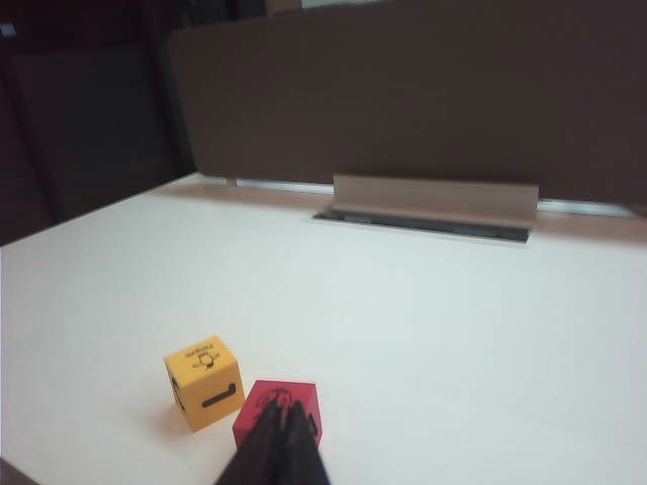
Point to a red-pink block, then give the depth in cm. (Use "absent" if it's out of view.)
(x=274, y=390), 35.8 centimeters
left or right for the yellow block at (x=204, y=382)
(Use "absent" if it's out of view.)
left
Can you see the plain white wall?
no
